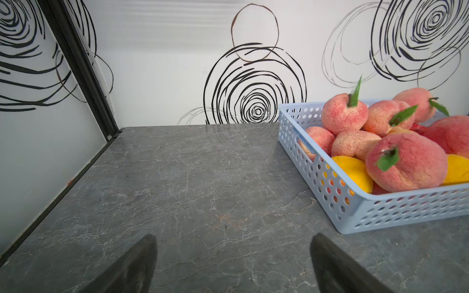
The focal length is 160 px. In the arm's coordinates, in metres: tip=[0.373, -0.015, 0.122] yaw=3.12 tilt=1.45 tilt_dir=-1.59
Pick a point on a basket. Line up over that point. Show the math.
Basket: pixel (380, 210)
Where the gripper would land: below the picture
Error right in the picture ≈ 0.176 m
Error up in the picture ≈ 0.074 m
Picture right, in the arm's axes = (cos(yaw), sin(yaw)) = (cos(3.12), sin(3.12)) = (-1.000, 0.022)
Picture up, in the arm's axes = (-sin(yaw), cos(yaw)) = (-0.022, -1.000)
Move = error right × picture right + error up × picture up = 0.176 × (-1.000, 0.022) + 0.074 × (-0.022, -1.000) = (-0.178, -0.070) m
New position = tip + move = (0.373, -0.015) + (-0.178, -0.070) = (0.195, -0.085) m
Distance to move = √((-0.178)² + (-0.070)²) = 0.191 m
Already lined up (within 0.02 m)? 0.191 ≥ 0.02, so no
